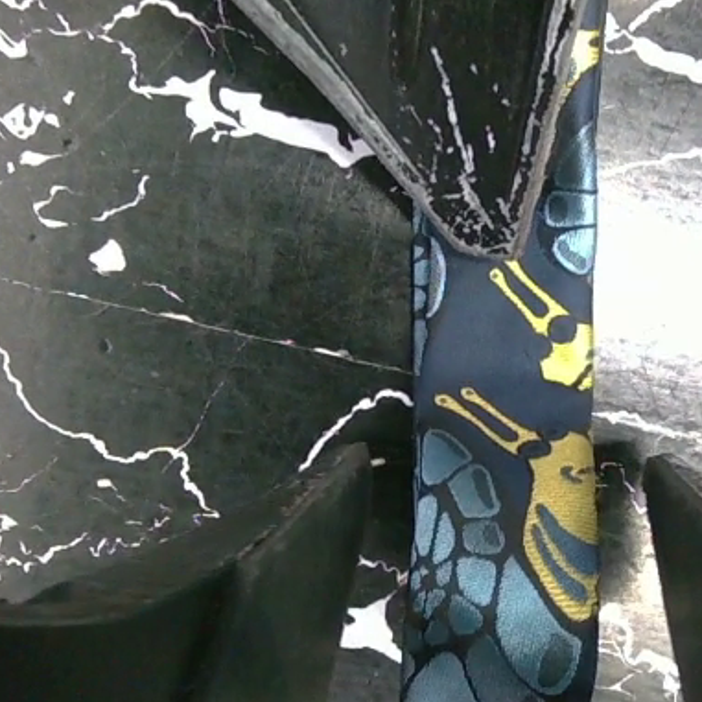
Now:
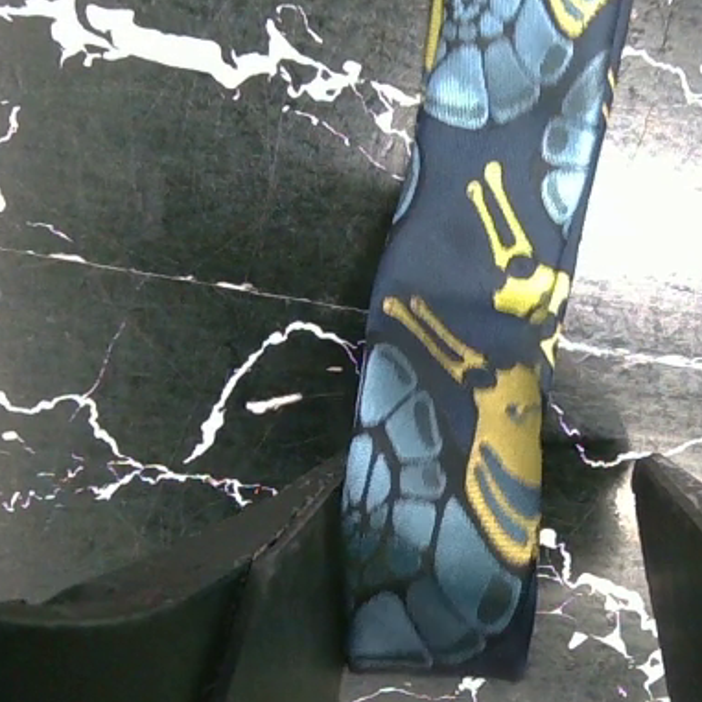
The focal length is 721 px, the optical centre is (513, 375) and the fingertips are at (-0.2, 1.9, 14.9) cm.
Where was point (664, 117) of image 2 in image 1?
out of view
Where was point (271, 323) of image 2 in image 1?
[362, 389]
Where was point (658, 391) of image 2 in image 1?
out of view
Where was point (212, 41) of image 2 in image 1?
[331, 125]
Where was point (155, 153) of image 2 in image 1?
[268, 224]
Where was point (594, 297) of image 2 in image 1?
[671, 381]
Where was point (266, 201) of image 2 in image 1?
[367, 274]
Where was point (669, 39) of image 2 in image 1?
out of view
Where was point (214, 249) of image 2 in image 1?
[315, 317]
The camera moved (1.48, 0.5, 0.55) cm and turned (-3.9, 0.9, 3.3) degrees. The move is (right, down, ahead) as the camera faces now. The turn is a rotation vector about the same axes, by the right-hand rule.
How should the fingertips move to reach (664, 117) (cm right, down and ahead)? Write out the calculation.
In image 1: out of view, so can't triangulate
Depth by eye ≈ 14.8 cm
Right of the camera = (x − centre x) × depth ÷ focal length = (664 − 513) × 14.8 ÷ 721 = 3.1 cm
Down from the camera = (y − centre y) × depth ÷ focal length = (117 − 375) × 14.8 ÷ 721 = -5.3 cm
From the fingertips = (right, down, depth) − fingertips = (3.1, -5.3, 14.8) − (-0.2, 1.9, 14.9) = (3.3, -7.2, -0.1) cm
Is that point where the fingertips would close? no
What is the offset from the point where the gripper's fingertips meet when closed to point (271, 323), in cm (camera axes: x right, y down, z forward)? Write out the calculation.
In image 1: (362, 389)
Lens distortion: small
Without the rotation = (362, 389) rotated by (3.9, -0.9, -3.3) degrees = (350, 349)
Shift in x = 350 − 271 = 79 px
Pixels from centre = 350 − 513 = -163 px
Depth = (focal length × move right − pixels from centre × move ahead) ÷ shift = (721 × 1.48 − (-163) × 0.55) ÷ 79 = (1067.08 − (-89.65)) ÷ 79 = 1156.73 ÷ 79 = 14.6 cm
Right of the camera = (x − centre x) × depth ÷ focal length = (271 − 513) × 14.6 ÷ 721 = -4.9 cm
Down from the camera = (y − centre y) × depth ÷ focal length = (323 − 375) × 14.6 ÷ 721 = -1.1 cm
From the fingertips = (right, down, depth) − fingertips = (-4.9, -1.1, 14.6) − (-0.2, 1.9, 14.9) = (-4.7, -3.0, -0.3) cm
Is that point where the fingertips would close? no
